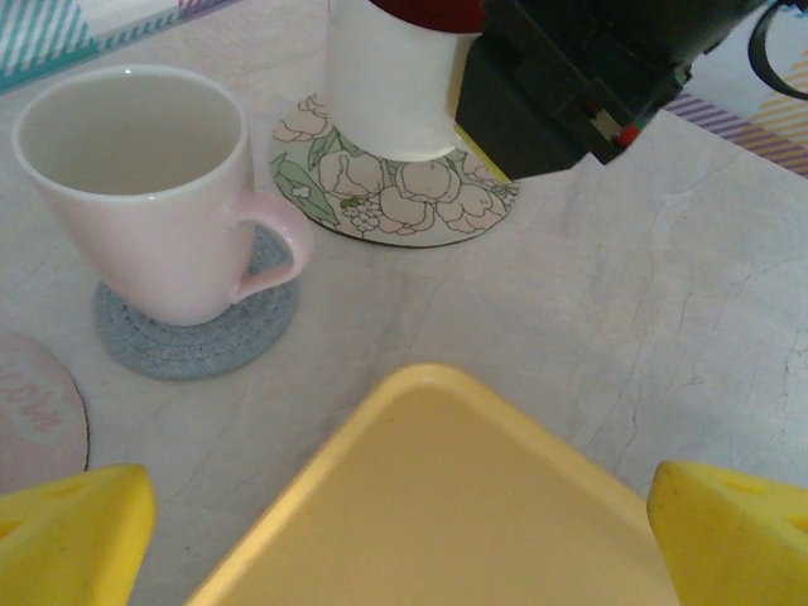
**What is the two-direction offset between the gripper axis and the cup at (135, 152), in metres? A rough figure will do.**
0.12 m left and 0.04 m up

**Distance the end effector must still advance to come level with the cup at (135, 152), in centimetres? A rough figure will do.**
16 cm

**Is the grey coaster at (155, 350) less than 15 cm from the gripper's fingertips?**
no

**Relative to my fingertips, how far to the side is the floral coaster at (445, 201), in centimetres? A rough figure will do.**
3 cm right

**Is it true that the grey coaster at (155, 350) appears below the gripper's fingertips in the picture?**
no

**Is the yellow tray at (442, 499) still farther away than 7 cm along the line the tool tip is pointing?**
yes

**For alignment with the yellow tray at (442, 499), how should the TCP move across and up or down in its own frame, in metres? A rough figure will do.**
0.02 m right and 0.11 m down

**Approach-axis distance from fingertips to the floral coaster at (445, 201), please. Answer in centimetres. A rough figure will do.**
26 cm

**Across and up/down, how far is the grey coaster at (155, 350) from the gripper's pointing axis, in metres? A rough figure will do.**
0.12 m left and 0.06 m down

